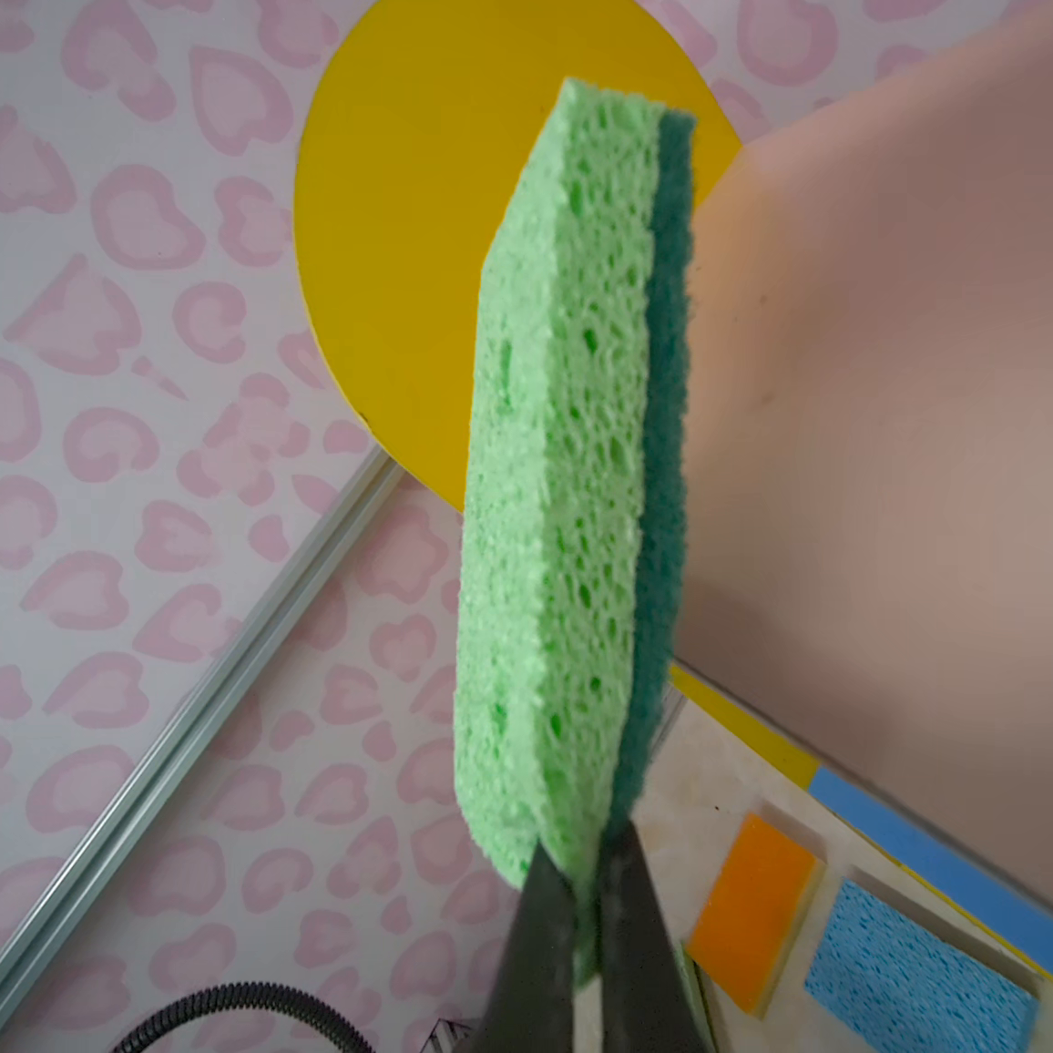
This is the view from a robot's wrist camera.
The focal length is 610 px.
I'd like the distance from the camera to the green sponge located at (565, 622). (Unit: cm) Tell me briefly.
Estimated at 7.8 centimetres.
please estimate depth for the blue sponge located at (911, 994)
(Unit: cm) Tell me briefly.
Maybe 38.4 centimetres.
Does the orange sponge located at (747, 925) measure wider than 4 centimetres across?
yes
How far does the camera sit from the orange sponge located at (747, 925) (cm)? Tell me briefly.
Estimated at 47.3 centimetres.
